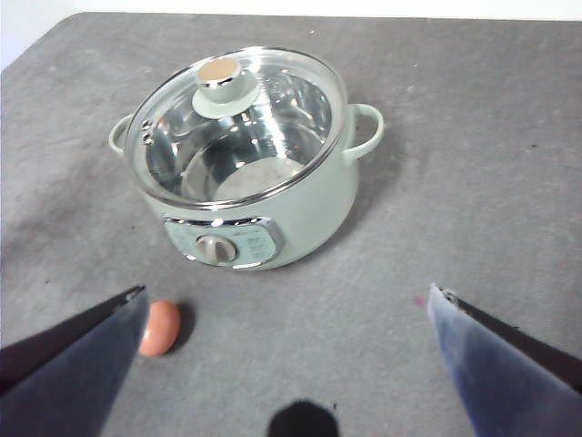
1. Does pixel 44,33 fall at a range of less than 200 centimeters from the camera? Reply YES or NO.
YES
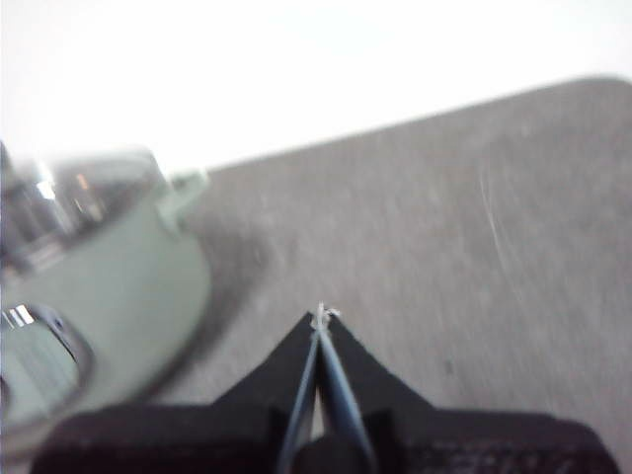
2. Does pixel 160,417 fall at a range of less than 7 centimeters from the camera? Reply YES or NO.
YES
